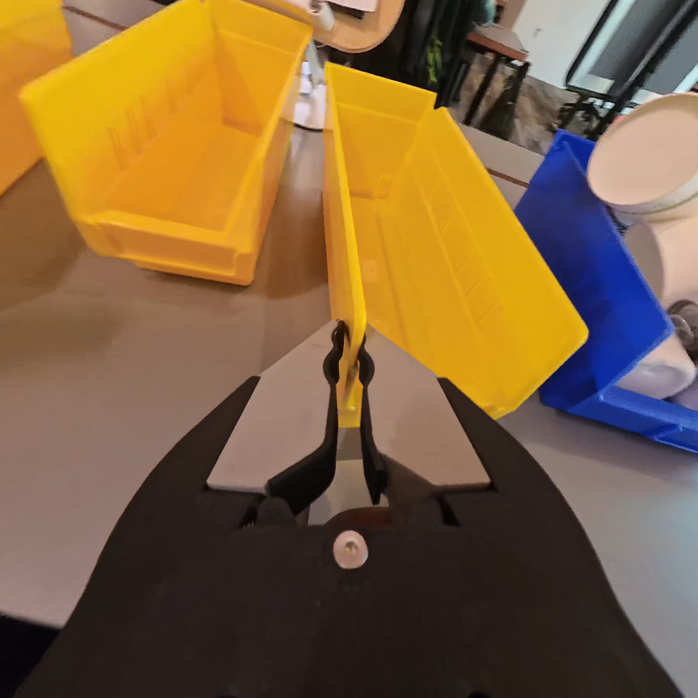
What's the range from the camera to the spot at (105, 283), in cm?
20.5
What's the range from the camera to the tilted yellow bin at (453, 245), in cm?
21.7
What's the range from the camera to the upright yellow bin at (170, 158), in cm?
24.6
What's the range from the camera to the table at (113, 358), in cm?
17.8
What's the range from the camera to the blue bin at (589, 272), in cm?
21.5
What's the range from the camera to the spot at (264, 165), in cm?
18.4
